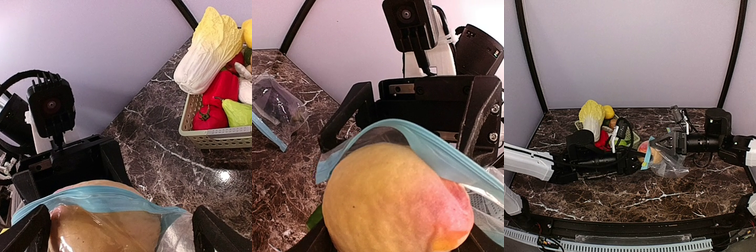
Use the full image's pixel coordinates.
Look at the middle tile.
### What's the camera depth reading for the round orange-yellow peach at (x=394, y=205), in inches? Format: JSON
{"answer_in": 2.3}

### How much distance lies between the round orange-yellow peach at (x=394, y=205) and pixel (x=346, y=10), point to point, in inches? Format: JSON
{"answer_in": 28.5}

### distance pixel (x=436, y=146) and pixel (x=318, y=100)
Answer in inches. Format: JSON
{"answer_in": 22.2}

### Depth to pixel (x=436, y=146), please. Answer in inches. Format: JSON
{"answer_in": 2.7}

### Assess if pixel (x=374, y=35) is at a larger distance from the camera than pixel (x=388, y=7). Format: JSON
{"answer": true}

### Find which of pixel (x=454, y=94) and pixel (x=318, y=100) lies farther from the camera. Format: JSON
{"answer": "pixel (x=318, y=100)"}

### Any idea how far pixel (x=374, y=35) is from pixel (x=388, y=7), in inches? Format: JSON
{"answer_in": 20.7}

